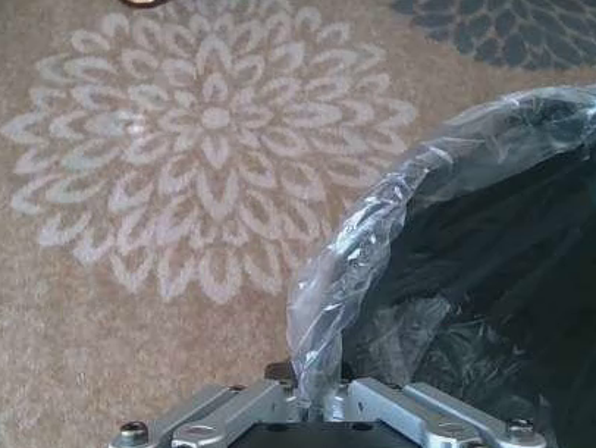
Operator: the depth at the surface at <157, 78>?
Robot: 26.7 inches
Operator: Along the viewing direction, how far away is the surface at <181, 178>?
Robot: 23.9 inches
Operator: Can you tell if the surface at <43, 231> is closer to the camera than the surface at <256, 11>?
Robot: yes
